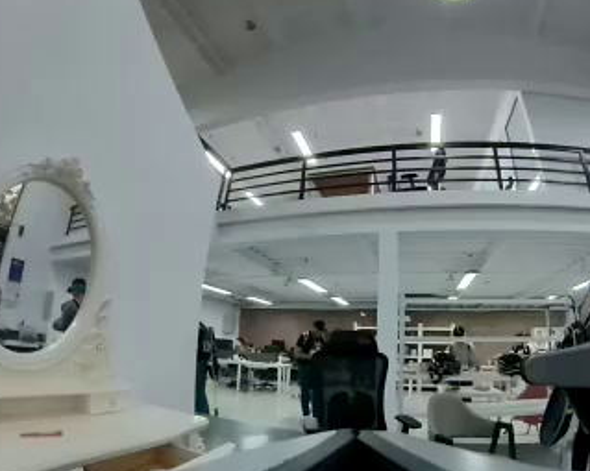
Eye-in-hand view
How far would I have to move to get from the spot at pixel (555,67) to the open drawer seen at (137,470) in a straight line in metres?
5.81 m.

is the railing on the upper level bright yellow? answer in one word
no

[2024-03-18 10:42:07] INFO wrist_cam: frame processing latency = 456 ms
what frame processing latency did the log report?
the log reported a latency of 456 ms.

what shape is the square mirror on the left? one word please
oval

Depth to the open drawer seen at (137,470), please. In metres, please.
0.66 m.

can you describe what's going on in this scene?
it's a bright, white two-level indoor space that looks like an office or workshop, with a railed upper floor and long ceiling lights. a white vanity with an ornate oval mirror stands on the left, and a black office chair is near the middle. there are people, tables and shelves further back.

